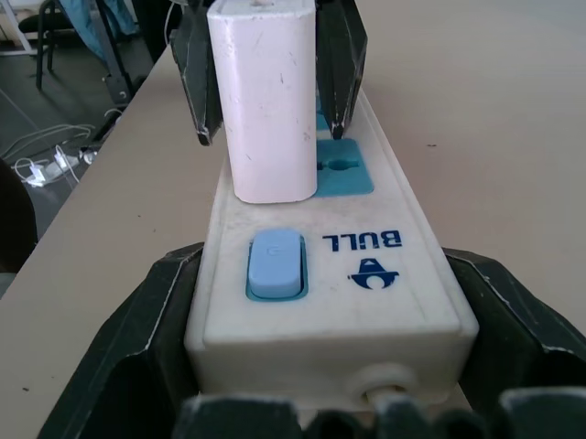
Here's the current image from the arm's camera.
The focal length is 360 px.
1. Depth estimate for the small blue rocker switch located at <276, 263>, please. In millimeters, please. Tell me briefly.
The depth is 74 millimetres.
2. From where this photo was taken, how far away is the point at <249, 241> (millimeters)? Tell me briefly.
84 millimetres.
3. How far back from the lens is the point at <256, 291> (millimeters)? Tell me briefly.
That's 71 millimetres.
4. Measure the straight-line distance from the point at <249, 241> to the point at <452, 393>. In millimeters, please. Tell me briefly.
Looks like 58 millimetres.
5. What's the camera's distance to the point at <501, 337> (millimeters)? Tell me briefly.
About 62 millimetres.
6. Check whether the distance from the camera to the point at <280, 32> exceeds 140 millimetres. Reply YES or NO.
NO
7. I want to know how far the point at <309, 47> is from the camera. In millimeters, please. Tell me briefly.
About 80 millimetres from the camera.
